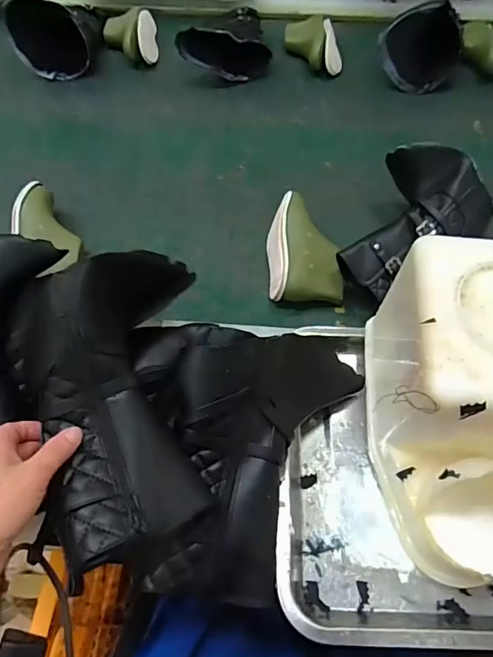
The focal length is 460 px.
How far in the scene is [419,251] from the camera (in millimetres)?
376

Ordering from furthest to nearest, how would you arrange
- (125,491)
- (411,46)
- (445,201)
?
(411,46) > (445,201) > (125,491)

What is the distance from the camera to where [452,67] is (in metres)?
0.88

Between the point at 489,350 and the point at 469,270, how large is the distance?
67mm

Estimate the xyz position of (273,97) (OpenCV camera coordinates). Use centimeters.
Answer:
(5.2, -44.5, 89.7)

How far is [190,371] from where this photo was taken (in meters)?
0.41

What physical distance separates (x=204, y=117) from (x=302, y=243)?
15.90 inches

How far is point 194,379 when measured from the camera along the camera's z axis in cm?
40.9

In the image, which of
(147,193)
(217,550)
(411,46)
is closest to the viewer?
(217,550)

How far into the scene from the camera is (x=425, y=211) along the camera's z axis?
1.965ft

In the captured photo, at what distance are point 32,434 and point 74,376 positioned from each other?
67 millimetres

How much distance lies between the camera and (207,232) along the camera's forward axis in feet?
2.26

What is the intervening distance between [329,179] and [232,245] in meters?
0.21

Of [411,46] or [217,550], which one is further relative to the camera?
[411,46]

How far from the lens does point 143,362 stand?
451 millimetres

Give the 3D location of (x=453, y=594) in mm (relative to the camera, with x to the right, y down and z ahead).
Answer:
(174, 224, 391)

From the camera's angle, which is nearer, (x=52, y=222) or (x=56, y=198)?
(x=52, y=222)

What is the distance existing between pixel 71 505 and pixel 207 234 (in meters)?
0.44

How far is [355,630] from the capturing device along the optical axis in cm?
36.1

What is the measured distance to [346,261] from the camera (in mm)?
576

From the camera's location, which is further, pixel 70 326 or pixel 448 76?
pixel 448 76

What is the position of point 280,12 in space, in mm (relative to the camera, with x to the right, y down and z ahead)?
(73, -680, 1002)

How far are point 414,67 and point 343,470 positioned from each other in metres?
0.79
